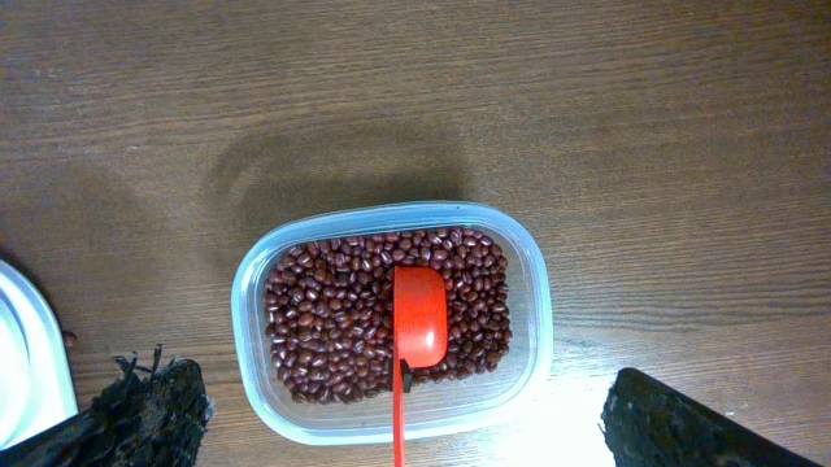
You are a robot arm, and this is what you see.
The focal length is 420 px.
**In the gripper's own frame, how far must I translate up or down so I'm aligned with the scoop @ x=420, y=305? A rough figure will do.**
You'd move 0.05 m down.

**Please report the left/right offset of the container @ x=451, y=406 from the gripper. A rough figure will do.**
Close to 0.02 m right.

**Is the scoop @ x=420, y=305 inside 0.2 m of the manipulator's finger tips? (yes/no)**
Yes

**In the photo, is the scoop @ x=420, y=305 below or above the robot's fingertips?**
In the photo, the scoop @ x=420, y=305 is above the robot's fingertips.

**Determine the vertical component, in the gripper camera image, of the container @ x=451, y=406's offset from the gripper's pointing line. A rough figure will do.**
About 0.11 m down.

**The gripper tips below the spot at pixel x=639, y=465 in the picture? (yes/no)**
No.

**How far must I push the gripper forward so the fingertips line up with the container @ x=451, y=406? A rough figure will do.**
It's 0.09 m.

